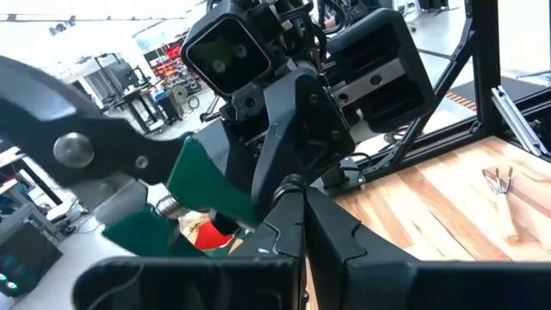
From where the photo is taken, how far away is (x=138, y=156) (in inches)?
6.05

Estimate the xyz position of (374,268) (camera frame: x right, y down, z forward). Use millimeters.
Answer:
(17, 19, 48)

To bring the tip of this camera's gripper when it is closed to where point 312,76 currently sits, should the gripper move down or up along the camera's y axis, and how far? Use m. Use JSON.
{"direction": "up", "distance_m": 0.063}

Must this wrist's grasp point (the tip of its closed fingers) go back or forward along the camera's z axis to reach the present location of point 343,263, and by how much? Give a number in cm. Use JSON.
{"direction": "back", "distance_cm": 5.0}

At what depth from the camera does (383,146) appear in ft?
2.38

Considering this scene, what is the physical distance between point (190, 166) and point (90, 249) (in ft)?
11.26

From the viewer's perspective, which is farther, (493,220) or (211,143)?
(493,220)

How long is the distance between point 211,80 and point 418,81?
0.13 meters

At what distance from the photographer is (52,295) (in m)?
2.38

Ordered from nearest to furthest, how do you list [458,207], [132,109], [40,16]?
[458,207], [40,16], [132,109]

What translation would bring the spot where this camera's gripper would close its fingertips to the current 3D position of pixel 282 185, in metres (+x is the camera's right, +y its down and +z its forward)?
(-0.008, -0.008, 0.005)

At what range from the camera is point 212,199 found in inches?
5.16

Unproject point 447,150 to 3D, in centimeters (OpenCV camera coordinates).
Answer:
(38.7, -1.6, 62.9)

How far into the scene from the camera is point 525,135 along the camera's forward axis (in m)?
0.54

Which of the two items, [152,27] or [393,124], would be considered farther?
[152,27]

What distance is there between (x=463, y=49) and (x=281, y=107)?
56.0cm

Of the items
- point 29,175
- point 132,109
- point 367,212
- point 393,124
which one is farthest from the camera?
point 132,109

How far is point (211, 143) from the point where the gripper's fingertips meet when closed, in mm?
83

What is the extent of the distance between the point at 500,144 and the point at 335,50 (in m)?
0.62

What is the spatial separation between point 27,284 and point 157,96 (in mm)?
3882

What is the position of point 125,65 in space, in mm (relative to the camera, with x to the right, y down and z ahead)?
(-2843, -1732, 5174)

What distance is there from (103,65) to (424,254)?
19.760 feet

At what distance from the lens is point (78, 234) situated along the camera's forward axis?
10.630 ft

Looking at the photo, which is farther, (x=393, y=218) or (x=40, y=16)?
(x=40, y=16)

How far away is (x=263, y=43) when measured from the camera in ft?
0.57

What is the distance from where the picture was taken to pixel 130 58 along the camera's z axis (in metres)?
5.15

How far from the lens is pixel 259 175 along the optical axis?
120 millimetres
